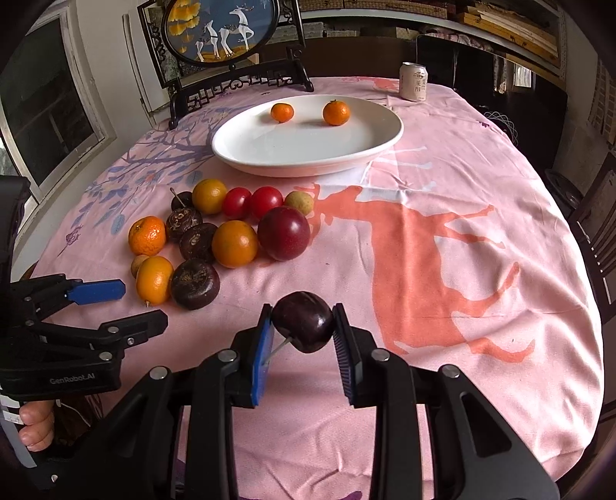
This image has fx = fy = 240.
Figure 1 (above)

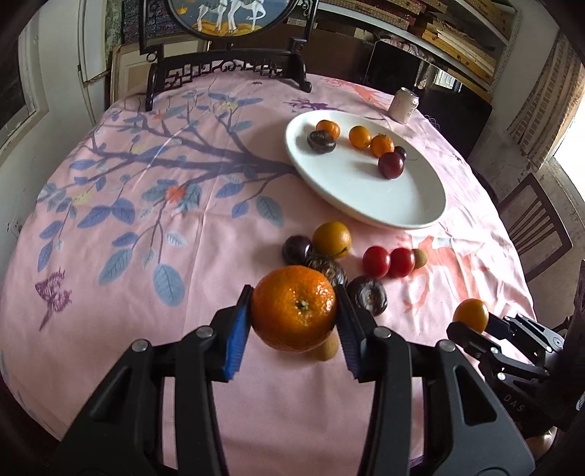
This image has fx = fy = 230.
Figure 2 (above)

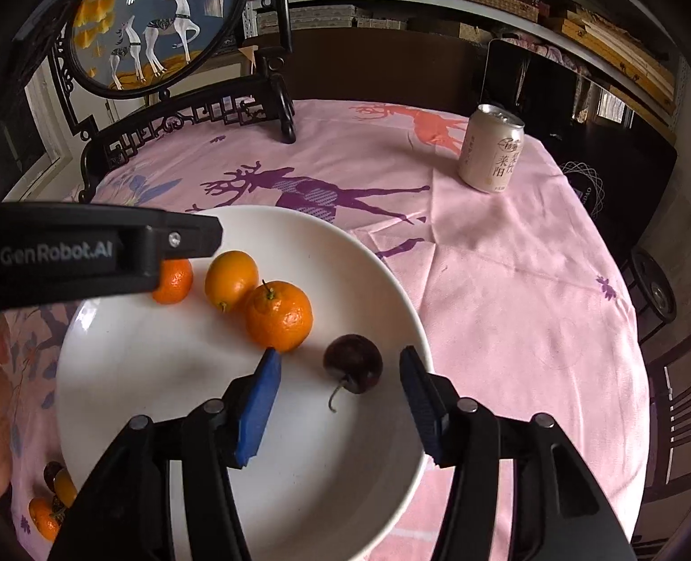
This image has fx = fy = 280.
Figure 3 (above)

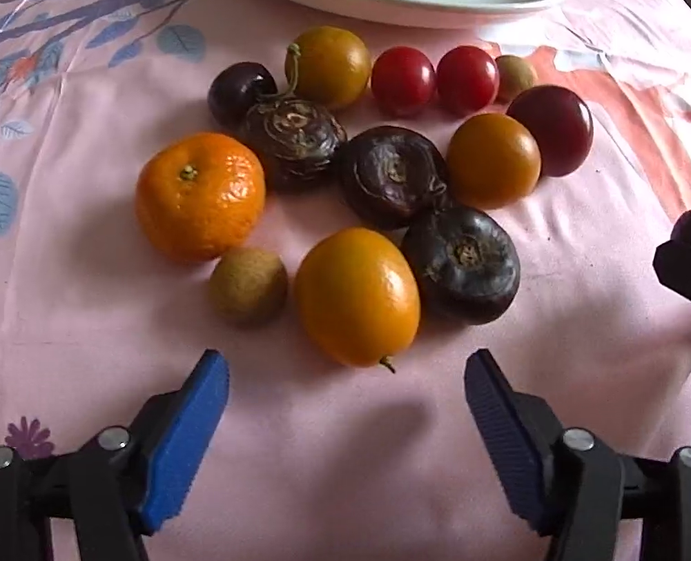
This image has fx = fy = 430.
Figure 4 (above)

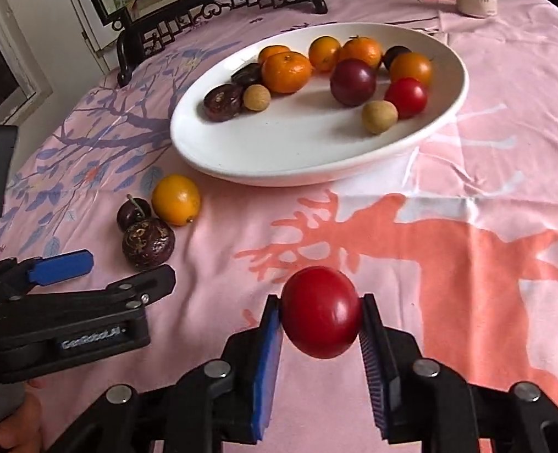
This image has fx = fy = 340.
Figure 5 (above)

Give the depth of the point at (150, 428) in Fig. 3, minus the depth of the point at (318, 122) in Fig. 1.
-27.2 cm.
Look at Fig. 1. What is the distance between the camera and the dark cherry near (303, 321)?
10.0 cm.
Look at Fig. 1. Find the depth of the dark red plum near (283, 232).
16.3 cm.
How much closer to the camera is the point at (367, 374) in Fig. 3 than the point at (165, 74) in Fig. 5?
34.5 cm.
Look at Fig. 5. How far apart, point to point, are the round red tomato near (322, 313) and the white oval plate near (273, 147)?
17.7 cm.
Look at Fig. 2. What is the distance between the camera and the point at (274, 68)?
45.9 cm.
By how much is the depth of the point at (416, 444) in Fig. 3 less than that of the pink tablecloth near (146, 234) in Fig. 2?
8.7 cm.
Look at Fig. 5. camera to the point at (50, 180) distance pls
39.0 cm.
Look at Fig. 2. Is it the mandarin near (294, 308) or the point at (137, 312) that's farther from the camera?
The point at (137, 312).
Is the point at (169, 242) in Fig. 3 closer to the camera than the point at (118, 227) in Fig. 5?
Yes.
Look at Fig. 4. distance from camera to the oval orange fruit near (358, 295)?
11.3 cm.
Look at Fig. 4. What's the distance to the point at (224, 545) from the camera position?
10.5 cm.
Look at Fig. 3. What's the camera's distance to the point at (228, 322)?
16.9 cm.
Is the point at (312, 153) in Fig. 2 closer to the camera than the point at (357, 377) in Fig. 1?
No.
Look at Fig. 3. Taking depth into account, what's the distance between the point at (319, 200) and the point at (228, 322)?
13.7 cm.
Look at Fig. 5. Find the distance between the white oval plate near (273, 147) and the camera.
25.8 cm.
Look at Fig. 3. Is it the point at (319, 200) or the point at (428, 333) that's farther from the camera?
The point at (319, 200).
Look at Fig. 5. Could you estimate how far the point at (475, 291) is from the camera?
14.7 cm.
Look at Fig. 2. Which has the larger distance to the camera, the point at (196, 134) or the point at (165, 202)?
The point at (196, 134).
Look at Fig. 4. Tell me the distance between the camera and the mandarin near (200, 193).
12.0 cm.
